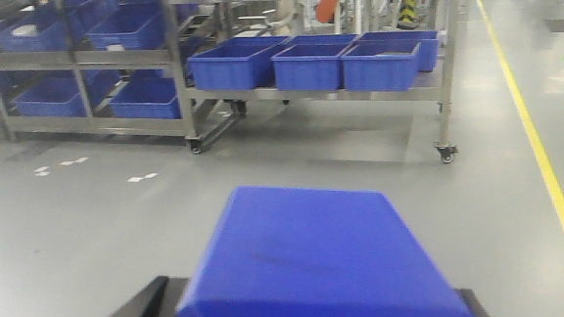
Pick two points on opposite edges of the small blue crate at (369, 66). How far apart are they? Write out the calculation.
Actual size ≈ 33.6 cm
Endpoints: (344, 66), (415, 66)
Size in pixels = 415 - 344 = 71 px
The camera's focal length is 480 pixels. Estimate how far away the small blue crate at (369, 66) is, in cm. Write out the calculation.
Distance from the camera = focal length · actual size / size in pixels = 480 · 33.6 / 71 = 227.2 cm
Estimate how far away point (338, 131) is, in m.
3.022
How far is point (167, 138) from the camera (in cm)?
311.2
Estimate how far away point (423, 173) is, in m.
2.436
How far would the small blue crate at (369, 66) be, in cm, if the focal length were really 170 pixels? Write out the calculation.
Distance from the camera = focal length · actual size / size in pixels = 170 · 33.6 / 71 = 80.5 cm
